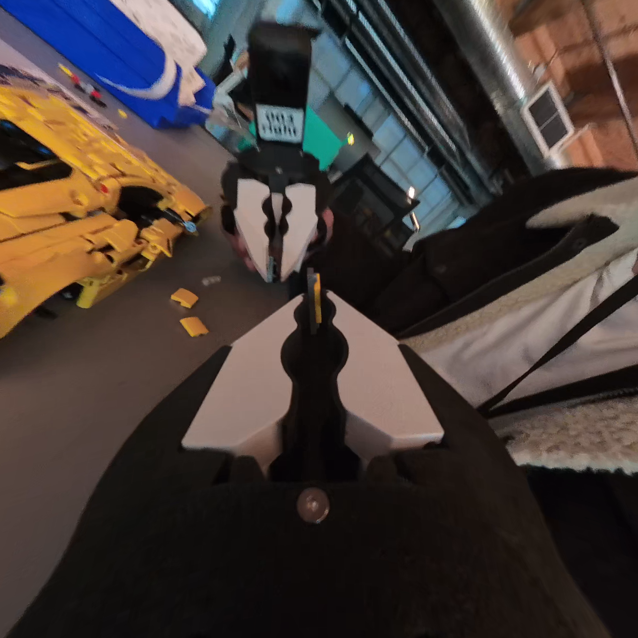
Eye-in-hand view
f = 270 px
Along the camera's viewing axis, the surface at column 227, row 384 is 79 mm out.
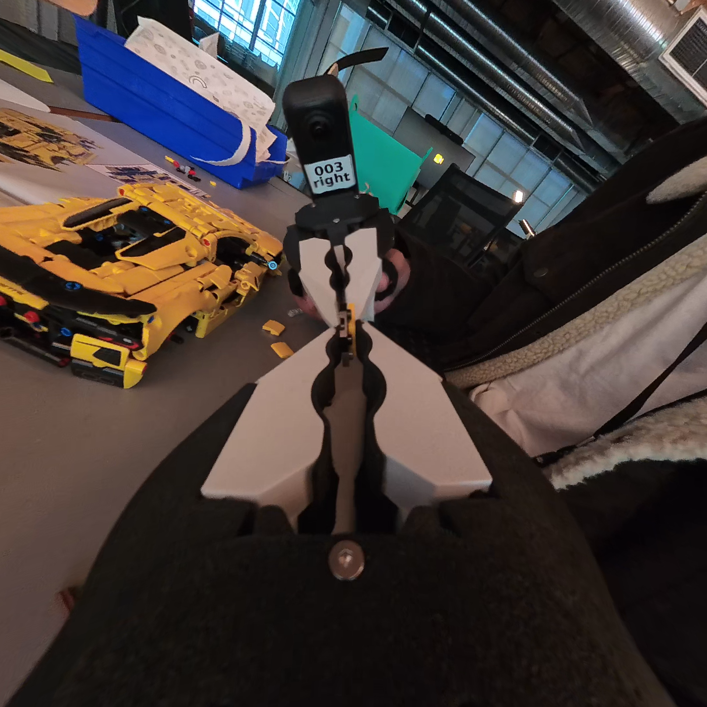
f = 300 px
Along the camera's viewing axis, the surface at column 598, row 110 is 4092 mm out.
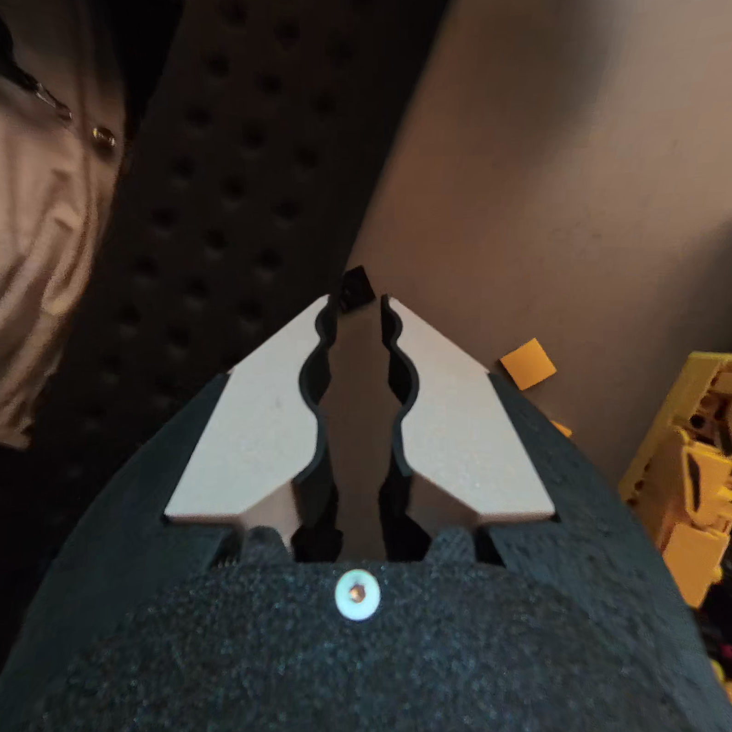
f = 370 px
Along the camera's viewing axis, the car at column 706, row 461 is 116 mm out.
